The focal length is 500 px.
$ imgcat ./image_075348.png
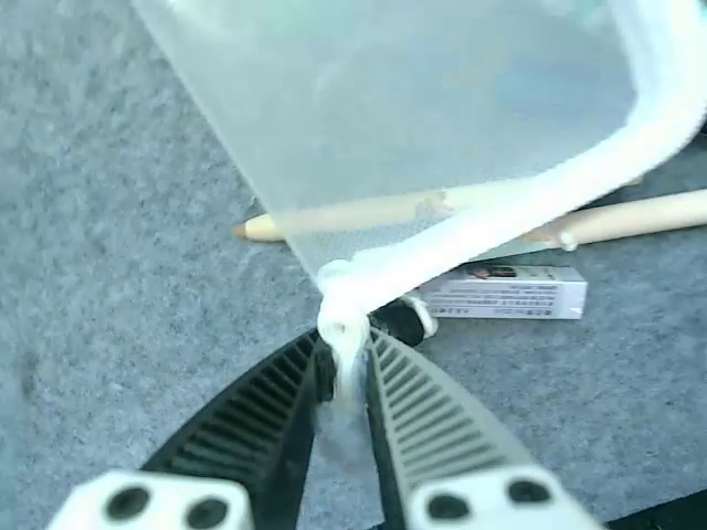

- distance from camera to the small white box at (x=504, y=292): 18.2 cm
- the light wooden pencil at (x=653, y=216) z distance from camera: 16.8 cm
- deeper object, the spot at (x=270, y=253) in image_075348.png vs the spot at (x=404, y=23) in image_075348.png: the spot at (x=270, y=253) in image_075348.png
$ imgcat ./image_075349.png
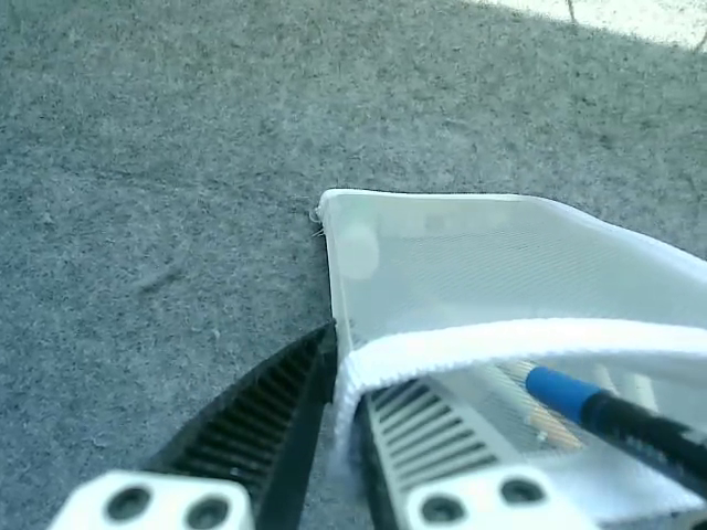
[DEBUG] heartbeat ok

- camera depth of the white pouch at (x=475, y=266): 27.0 cm
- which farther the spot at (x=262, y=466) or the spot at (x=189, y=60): the spot at (x=189, y=60)
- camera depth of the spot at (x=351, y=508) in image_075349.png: 28.4 cm
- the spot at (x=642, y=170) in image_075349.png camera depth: 30.4 cm
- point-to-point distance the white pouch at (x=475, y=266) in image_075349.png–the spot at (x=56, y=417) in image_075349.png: 25.1 cm
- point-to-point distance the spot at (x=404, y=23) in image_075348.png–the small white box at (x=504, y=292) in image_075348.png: 9.8 cm
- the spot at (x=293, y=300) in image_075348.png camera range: 20.7 cm
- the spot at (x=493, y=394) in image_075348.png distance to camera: 21.5 cm
